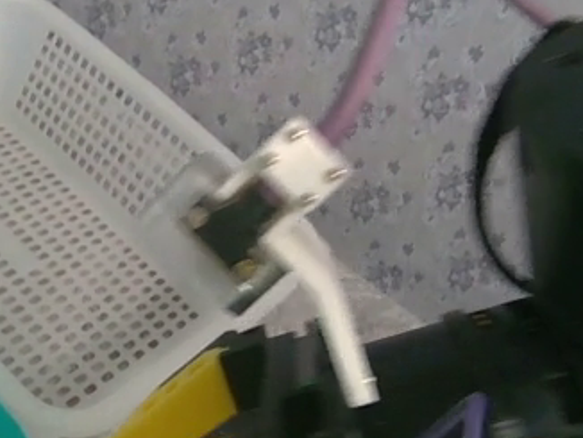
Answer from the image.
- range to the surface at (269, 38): 26.7 inches
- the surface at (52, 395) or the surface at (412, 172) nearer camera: the surface at (52, 395)
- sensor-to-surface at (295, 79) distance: 27.0 inches
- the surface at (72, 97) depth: 22.5 inches
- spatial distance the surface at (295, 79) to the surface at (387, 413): 20.8 inches
